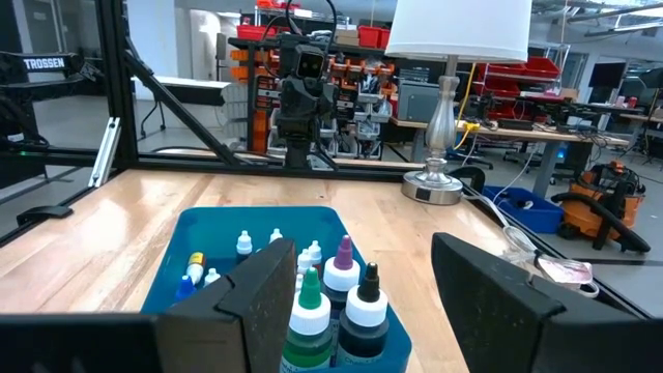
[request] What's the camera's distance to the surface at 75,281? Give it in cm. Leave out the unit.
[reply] 36.2
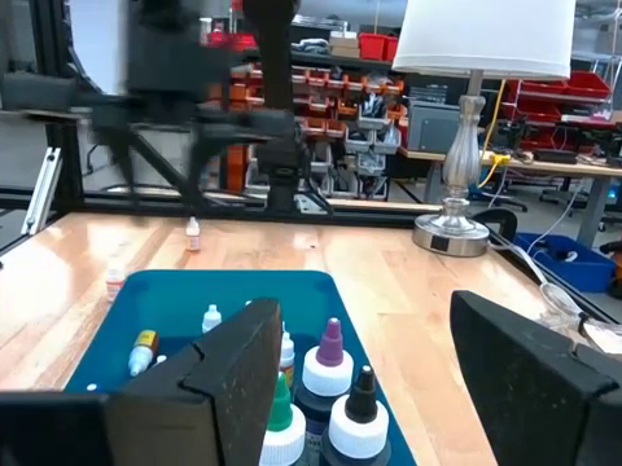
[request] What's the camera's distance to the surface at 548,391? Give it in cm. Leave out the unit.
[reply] 6.6
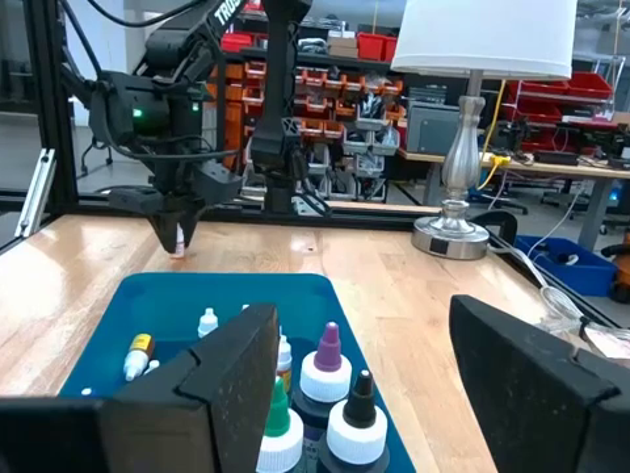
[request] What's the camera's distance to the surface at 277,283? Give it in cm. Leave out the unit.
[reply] 40.8
